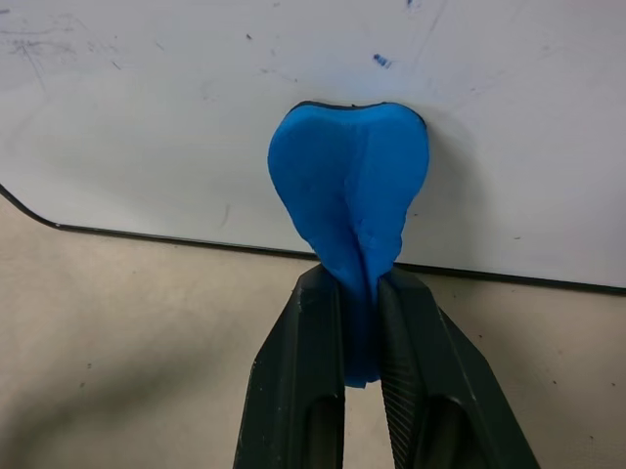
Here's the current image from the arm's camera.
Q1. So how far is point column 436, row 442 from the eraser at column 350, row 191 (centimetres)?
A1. 5.0 centimetres

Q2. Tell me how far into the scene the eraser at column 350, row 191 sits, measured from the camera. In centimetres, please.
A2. 8.4 centimetres

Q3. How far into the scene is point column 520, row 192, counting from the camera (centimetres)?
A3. 9.6 centimetres

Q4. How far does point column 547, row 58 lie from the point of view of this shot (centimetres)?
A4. 7.1 centimetres

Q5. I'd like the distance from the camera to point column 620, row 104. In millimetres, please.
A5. 77 millimetres

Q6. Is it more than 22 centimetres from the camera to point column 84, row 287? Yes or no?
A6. No

